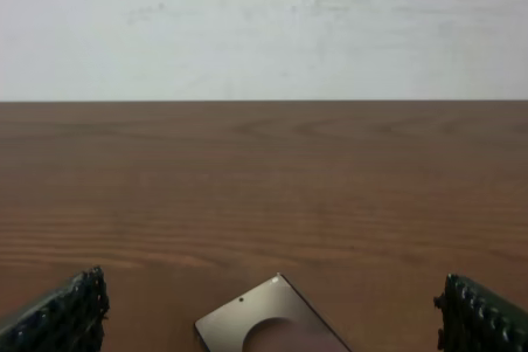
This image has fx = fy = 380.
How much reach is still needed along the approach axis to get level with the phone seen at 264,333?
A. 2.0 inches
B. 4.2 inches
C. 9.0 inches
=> B.
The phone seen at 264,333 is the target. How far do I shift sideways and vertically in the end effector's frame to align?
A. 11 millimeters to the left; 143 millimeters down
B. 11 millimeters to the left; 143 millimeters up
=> A.
